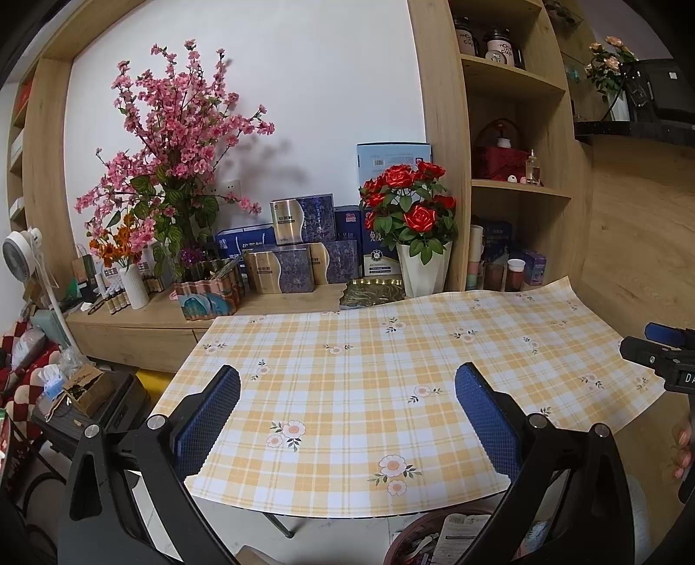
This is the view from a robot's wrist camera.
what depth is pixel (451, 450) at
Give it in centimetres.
33.2 centimetres
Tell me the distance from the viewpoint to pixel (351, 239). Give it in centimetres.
92.9 centimetres
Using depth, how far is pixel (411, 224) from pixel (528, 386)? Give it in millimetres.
464 millimetres
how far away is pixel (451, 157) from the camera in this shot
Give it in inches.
27.1 inches
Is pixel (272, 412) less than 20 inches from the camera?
yes
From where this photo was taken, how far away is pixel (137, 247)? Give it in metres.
0.587 metres
